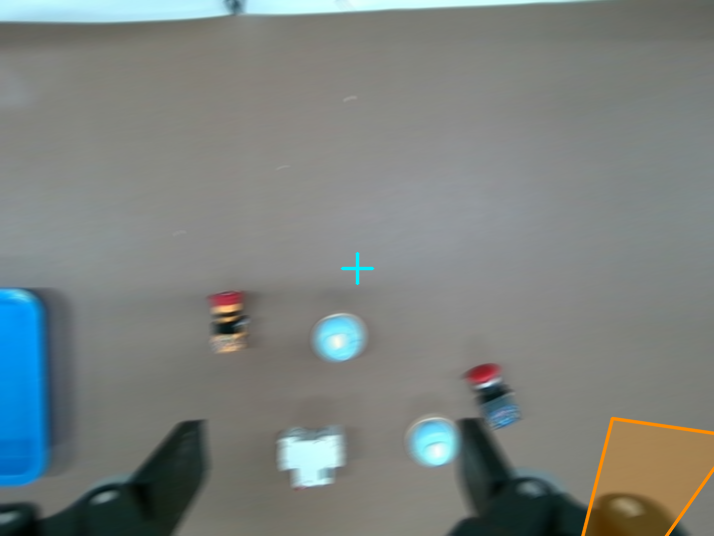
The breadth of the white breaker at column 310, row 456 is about 79 mm.
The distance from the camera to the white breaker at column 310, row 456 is 564 mm.
